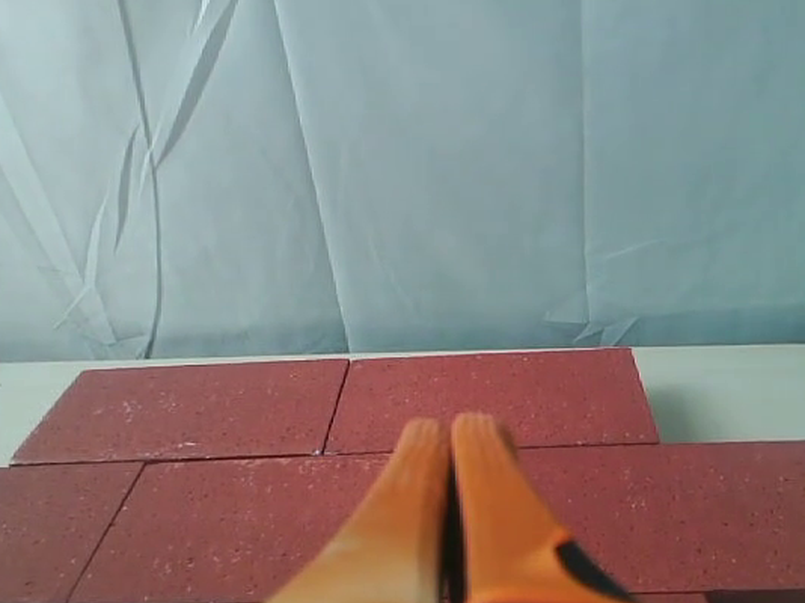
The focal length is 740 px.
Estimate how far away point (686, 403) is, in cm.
62.5
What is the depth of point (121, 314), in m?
0.768
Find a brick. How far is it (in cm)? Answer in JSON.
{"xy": [264, 407], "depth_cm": 58.8}
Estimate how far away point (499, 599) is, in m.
0.069
